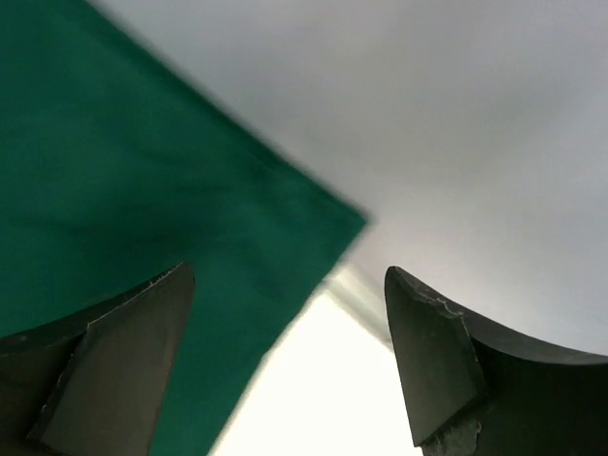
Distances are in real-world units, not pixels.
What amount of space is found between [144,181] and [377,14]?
16.5cm

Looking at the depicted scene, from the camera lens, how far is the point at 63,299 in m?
0.22

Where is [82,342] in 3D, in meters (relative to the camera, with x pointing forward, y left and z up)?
(0.077, 0.045, -0.023)

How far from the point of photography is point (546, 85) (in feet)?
0.48

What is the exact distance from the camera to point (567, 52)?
13.6 cm

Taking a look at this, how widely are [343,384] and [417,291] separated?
0.22 m

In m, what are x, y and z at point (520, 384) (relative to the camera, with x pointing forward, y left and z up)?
(0.058, -0.033, -0.024)

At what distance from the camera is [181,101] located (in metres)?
0.24

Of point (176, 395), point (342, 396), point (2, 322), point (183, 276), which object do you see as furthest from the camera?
point (342, 396)

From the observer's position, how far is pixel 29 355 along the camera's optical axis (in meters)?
0.06

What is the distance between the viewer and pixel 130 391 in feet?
0.32

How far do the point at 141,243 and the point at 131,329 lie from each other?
15.2cm

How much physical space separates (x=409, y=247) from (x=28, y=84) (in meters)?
0.25

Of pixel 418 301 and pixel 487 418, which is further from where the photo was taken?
pixel 418 301

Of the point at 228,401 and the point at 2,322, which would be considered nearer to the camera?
the point at 2,322

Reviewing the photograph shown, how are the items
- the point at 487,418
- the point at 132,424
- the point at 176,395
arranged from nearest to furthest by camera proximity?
1. the point at 487,418
2. the point at 132,424
3. the point at 176,395

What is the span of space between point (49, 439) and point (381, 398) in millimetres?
302

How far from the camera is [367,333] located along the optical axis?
0.32 metres

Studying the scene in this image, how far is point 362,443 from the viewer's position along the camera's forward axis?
0.32 meters

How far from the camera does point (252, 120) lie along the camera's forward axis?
237 millimetres

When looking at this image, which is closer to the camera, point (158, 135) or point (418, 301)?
point (418, 301)

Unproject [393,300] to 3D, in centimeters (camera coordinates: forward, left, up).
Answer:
(13.8, -3.3, -2.6)

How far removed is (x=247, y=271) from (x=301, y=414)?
124 mm
